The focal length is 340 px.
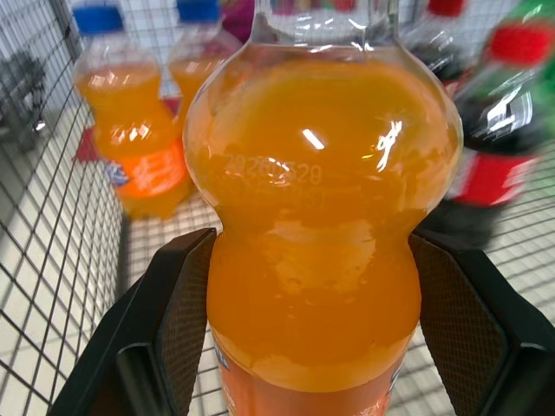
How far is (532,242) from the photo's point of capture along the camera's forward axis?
0.910 ft

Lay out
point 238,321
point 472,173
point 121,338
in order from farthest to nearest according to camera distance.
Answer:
point 472,173 > point 238,321 > point 121,338

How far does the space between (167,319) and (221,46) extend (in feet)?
0.757

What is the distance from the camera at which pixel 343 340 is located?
0.076m

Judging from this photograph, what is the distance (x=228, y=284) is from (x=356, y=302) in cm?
3.0

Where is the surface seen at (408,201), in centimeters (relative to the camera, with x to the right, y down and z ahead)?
(2.7, -0.2, 7.0)

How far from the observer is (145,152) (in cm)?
25.8

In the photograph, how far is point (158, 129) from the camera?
25.9cm

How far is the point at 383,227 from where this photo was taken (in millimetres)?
73

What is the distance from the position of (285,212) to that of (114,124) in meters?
0.225

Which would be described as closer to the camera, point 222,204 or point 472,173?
point 222,204

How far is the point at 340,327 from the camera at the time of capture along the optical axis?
7.6 centimetres

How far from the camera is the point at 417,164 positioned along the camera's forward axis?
0.068 metres

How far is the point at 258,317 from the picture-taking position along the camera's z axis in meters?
0.078

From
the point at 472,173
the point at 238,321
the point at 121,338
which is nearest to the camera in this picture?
the point at 121,338

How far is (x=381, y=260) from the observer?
0.078 m

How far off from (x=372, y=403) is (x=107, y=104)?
24.1 cm

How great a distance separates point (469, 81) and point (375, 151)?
164 millimetres

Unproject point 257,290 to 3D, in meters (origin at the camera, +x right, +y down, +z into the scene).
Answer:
(-0.005, 0.019, 0.078)

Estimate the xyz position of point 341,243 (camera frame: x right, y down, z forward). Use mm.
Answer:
(14, 7, 73)

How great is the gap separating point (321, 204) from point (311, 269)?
0.016 m

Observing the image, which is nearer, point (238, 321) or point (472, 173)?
point (238, 321)
